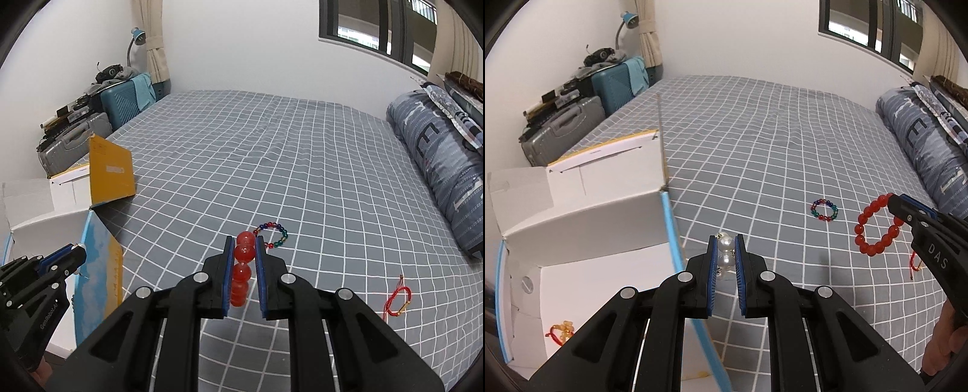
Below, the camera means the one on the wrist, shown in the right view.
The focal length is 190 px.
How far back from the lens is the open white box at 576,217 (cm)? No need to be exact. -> 18
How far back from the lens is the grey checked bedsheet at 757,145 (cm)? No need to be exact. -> 54
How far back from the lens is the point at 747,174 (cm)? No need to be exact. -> 43
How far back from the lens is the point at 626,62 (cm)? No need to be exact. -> 74
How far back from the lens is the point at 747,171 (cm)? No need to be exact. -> 44
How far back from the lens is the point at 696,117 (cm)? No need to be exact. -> 67
